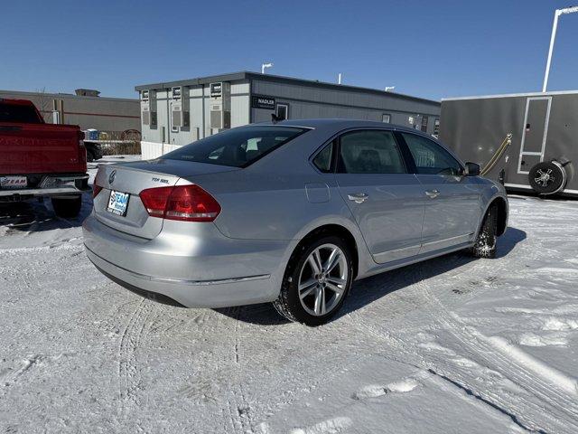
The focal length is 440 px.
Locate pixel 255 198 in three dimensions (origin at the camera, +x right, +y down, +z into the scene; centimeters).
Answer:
(-22, -12, 282)

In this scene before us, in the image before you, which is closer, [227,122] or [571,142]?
[571,142]

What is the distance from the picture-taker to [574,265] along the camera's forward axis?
5117 millimetres

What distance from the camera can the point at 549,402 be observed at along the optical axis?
2.43 meters

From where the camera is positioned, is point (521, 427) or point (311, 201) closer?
point (521, 427)

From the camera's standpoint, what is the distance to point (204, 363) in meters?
2.80

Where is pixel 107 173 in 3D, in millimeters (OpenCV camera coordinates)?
(-1349, -326, 3260)

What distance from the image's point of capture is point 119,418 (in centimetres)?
226

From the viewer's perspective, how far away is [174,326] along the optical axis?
10.9 feet

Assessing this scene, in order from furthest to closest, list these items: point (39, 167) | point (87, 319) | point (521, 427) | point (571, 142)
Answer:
point (571, 142) > point (39, 167) > point (87, 319) > point (521, 427)

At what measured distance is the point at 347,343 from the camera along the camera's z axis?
3.10 m

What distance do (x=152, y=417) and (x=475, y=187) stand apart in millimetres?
4088

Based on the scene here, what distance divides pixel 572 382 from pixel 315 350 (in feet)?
5.12

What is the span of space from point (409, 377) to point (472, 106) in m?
11.6

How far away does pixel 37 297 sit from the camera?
379 centimetres

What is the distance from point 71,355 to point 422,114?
28555mm

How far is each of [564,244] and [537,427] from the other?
16.0 feet

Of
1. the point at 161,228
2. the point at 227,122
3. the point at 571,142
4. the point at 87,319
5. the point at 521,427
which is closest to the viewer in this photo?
the point at 521,427

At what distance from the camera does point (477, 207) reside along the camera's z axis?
495cm

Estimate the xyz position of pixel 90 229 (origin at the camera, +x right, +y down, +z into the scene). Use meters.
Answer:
(-1.48, 0.09, 3.27)

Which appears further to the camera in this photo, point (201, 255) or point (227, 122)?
point (227, 122)

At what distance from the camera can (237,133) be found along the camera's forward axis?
12.5ft

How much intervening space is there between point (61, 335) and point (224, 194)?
1613 mm
